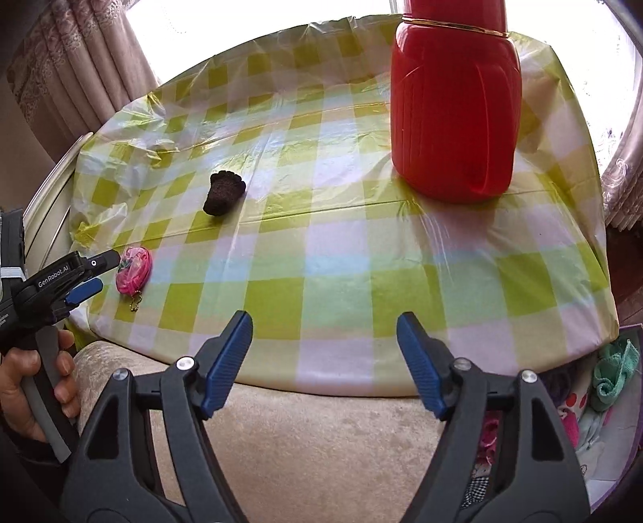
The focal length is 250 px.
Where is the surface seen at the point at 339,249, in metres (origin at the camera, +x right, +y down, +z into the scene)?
(0.013, -0.001, 0.224)

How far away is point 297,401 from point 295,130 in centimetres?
38.2

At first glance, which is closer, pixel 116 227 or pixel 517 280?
pixel 517 280

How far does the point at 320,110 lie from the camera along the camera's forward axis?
40.4cm

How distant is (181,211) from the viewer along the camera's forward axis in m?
0.327

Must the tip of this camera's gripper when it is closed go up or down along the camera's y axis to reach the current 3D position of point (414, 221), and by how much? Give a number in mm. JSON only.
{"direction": "up", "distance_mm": 63}

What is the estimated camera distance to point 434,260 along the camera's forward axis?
0.643ft

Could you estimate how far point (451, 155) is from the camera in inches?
7.02

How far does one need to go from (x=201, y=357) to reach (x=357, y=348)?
122 millimetres

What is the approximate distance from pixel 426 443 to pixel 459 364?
0.303 feet

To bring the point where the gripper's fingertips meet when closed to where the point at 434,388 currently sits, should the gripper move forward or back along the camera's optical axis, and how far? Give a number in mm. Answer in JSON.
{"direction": "back", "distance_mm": 60}

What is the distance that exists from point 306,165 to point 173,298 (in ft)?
0.763

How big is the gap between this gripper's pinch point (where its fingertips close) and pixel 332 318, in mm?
63

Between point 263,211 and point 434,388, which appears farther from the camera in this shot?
point 263,211

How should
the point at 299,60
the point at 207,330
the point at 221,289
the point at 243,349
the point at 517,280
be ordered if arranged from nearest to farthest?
the point at 243,349 < the point at 517,280 < the point at 207,330 < the point at 221,289 < the point at 299,60

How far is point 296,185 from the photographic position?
290mm

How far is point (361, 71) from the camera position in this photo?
16.61 inches

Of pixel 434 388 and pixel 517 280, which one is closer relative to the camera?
pixel 434 388

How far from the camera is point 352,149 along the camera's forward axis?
12.11 inches

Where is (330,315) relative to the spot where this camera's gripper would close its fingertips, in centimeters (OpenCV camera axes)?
(0.3, 1.5, 6.2)

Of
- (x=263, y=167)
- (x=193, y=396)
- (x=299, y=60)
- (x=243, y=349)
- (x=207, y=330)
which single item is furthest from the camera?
(x=299, y=60)

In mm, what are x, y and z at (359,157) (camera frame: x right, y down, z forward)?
(43, -117, 295)

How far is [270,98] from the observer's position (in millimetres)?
465

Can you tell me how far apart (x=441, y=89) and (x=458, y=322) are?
0.176 metres

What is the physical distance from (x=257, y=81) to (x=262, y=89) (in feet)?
0.082

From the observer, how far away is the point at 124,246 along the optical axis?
1.075 ft

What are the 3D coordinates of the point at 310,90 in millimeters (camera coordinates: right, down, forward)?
(-32, -341, 451)
